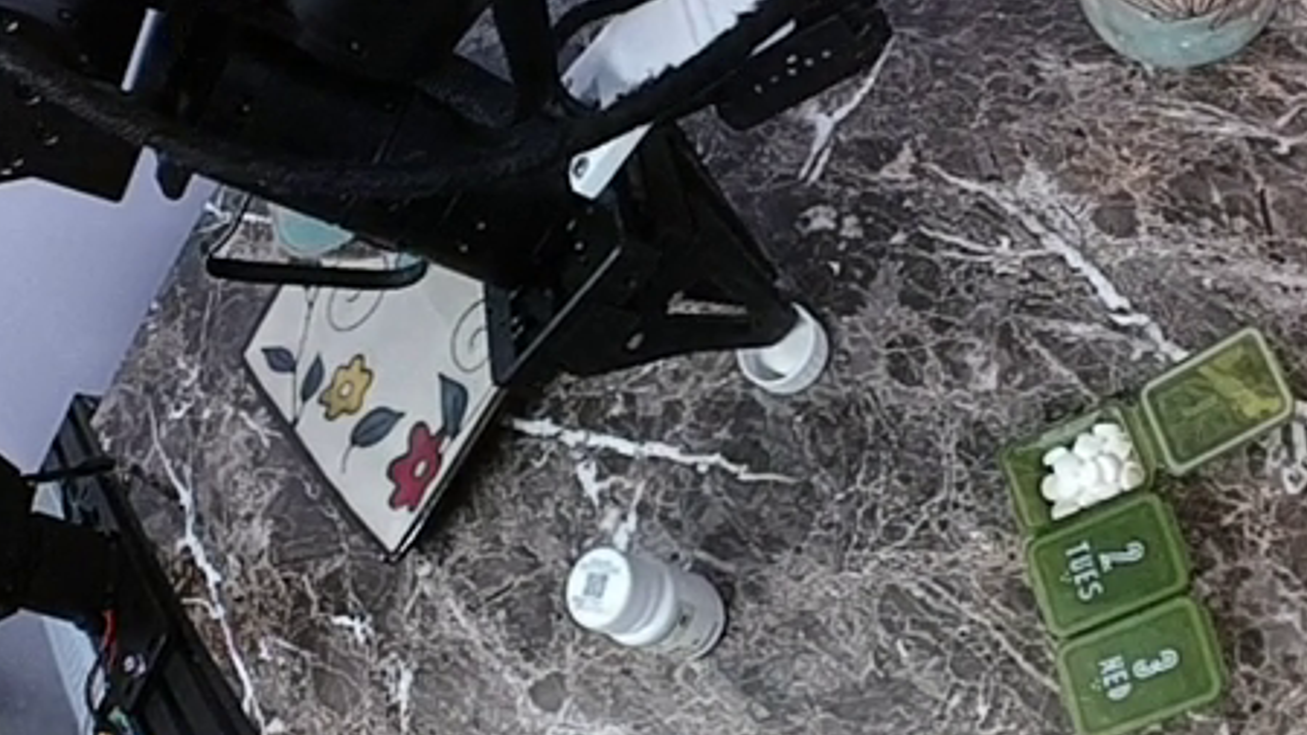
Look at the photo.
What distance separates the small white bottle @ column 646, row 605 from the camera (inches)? Around 11.5 in.
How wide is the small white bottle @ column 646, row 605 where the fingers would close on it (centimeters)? roughly 2.9 cm
